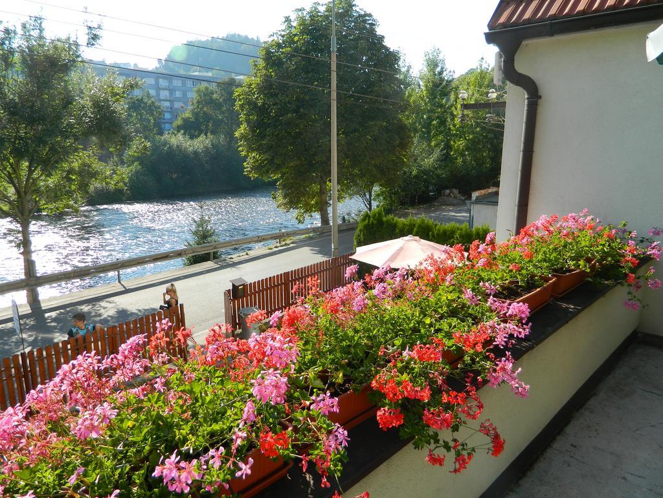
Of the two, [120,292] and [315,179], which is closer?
[120,292]

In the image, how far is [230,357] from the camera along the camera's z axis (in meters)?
2.56

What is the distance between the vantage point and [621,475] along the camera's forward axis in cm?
366

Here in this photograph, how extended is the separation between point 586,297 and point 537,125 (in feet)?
10.8

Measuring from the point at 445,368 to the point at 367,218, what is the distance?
1441 centimetres

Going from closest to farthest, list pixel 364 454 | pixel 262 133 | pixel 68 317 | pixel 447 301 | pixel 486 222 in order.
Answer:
pixel 364 454 → pixel 447 301 → pixel 68 317 → pixel 486 222 → pixel 262 133

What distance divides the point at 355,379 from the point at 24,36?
1498 cm

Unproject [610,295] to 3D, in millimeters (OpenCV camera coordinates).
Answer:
(2922, 484, 4852)

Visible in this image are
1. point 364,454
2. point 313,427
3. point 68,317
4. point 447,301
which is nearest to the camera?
point 313,427

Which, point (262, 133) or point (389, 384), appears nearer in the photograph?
point (389, 384)

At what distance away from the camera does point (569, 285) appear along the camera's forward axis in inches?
173

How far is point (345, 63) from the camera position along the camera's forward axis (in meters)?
19.7

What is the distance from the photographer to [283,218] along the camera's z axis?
34.4 meters

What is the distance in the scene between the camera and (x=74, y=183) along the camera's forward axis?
15.4m

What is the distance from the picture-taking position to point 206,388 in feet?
6.39

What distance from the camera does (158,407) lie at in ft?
5.88

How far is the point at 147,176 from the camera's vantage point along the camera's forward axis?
47125 millimetres

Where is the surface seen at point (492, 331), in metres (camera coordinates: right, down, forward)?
(0.98, 0.50, 2.82)

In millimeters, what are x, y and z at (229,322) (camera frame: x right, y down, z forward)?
(-2058, 1483, 9359)

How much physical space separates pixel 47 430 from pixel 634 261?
5195mm

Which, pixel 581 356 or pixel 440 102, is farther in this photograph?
pixel 440 102

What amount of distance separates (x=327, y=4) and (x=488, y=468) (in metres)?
22.7

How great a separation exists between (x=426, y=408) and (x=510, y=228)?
5717mm
